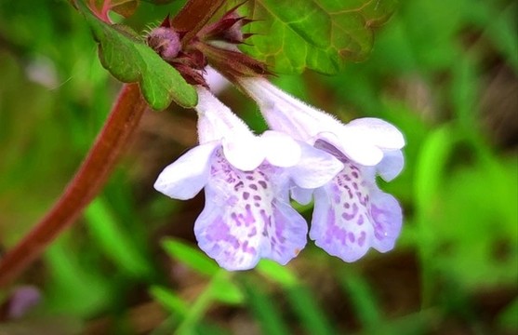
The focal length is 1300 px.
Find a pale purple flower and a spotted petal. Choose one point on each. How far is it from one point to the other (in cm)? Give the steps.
Pale purple flower: at (245, 186), depth ≈ 12.2 cm
Spotted petal: at (248, 217), depth ≈ 11.9 cm
Offset across the image ≈ 0.3 cm
Depth offset = 12.2 - 11.9 = 0.3 cm
Distance = √(offset across the image² + depth offset²) = √(0.3² + 0.3²) = 0.4 cm
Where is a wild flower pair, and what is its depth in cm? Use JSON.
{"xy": [285, 176], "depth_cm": 12.2}
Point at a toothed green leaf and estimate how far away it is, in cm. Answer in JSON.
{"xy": [139, 65], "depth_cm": 12.3}
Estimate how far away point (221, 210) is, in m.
0.12
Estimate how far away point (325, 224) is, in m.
0.12
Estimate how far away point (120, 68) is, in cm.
12.3
